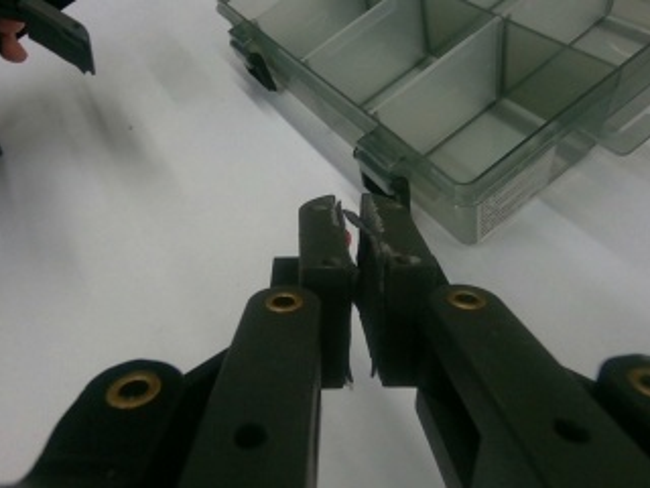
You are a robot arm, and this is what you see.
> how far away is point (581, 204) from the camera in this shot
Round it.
6 inches
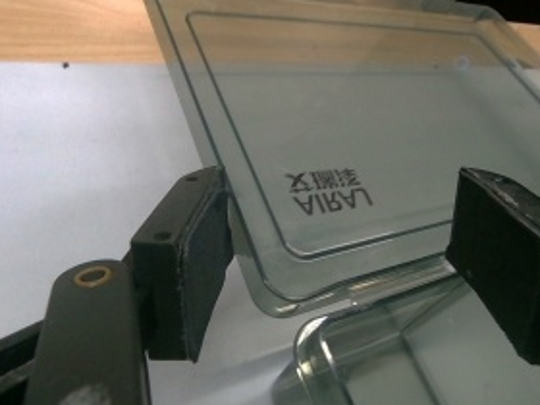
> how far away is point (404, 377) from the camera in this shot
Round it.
5 inches
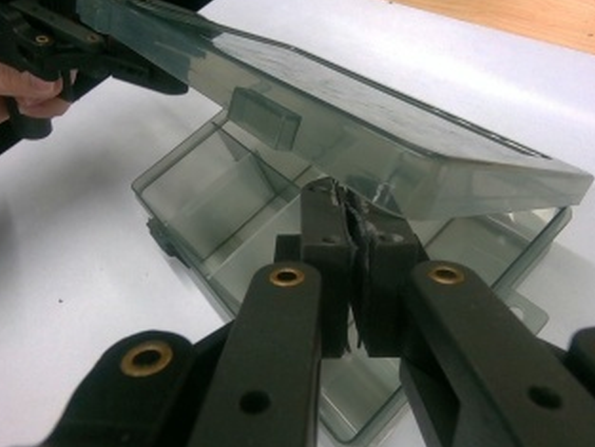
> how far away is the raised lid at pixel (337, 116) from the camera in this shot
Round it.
4 inches
